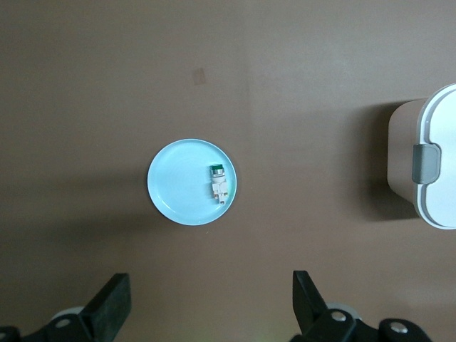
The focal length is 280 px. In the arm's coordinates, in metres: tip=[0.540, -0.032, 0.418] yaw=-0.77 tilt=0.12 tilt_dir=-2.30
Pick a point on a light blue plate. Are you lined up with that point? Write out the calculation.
Light blue plate: at (179, 181)
Spot straight below the gripper: (224, 161)
Offset right in the image ~ -0.094 m
Offset up in the image ~ -0.041 m
Image right, in the arm's axes = (cos(yaw), sin(yaw)) = (cos(-0.77), sin(-0.77)) = (0.718, -0.696)
Image up, in the arm's axes = (-sin(yaw), cos(yaw)) = (0.696, 0.718)
Move = offset right * image right + offset up * image up = -0.094 * (0.718, -0.696) + (-0.041) * (0.696, 0.718) = (-0.096, 0.036) m
New position = tip + move = (0.540, -0.032) + (-0.096, 0.036) = (0.444, 0.004) m
Distance to move = sqrt((-0.096)**2 + 0.036**2) = 0.103 m
Lined up (within 0.02 m)? 0.103 >= 0.02, so no
